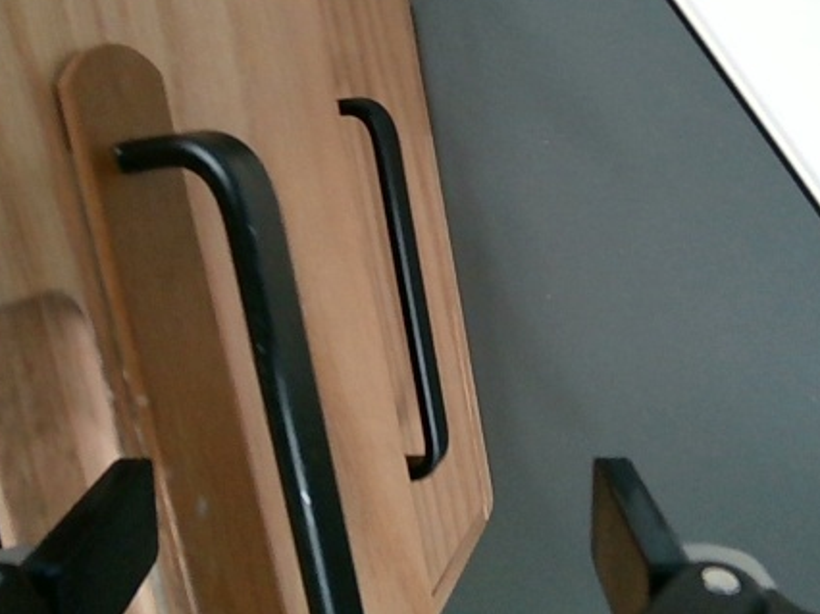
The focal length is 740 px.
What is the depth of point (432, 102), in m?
0.431
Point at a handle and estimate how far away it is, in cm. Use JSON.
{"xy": [366, 110], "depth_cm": 30.7}
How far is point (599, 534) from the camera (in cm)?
13.1
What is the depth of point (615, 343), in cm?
42.0
